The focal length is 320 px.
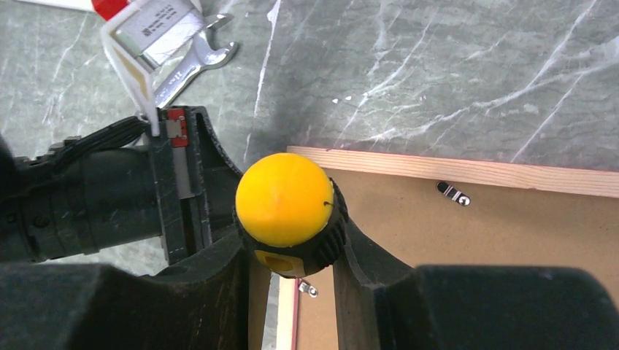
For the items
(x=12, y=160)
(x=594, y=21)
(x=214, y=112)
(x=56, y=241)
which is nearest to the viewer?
(x=12, y=160)

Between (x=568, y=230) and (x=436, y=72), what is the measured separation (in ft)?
0.43

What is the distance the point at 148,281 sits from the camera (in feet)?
0.13

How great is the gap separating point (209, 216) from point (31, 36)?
382 millimetres

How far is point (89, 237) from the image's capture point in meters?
0.16

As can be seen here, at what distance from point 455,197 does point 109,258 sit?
37.3cm

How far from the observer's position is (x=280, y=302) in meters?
0.27

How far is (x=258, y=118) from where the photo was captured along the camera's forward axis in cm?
27.5

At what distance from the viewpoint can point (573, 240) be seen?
19.4 centimetres

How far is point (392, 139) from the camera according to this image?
23.5 cm

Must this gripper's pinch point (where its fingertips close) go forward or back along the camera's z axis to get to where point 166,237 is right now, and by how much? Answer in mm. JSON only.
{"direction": "forward", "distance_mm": 20}

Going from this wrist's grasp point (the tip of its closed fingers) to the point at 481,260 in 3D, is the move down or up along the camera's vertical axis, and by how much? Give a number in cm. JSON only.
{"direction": "down", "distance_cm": 4.0}

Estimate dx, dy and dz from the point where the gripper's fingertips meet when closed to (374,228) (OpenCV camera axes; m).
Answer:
(0.050, 0.022, 0.085)

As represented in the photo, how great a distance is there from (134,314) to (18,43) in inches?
20.62

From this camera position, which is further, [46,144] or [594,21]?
[46,144]

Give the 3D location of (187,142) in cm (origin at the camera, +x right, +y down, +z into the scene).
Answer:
(-6.9, -1.7, 17.2)

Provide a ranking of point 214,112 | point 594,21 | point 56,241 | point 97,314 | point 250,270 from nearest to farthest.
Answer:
point 97,314 < point 250,270 < point 56,241 < point 594,21 < point 214,112

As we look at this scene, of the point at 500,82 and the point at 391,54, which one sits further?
the point at 391,54

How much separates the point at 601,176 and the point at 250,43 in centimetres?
26.5

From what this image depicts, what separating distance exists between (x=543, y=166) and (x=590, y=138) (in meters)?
0.03

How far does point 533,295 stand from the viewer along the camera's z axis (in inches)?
1.26

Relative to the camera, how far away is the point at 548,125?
0.20 m

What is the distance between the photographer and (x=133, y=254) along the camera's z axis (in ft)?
1.14

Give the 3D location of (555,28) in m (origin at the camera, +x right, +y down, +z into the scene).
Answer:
(0.148, -0.090, 0.193)

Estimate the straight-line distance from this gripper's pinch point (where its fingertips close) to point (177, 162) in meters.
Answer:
0.08

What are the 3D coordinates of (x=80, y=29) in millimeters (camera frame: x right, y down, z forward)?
(-259, -159, 346)

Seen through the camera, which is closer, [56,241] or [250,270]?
[250,270]
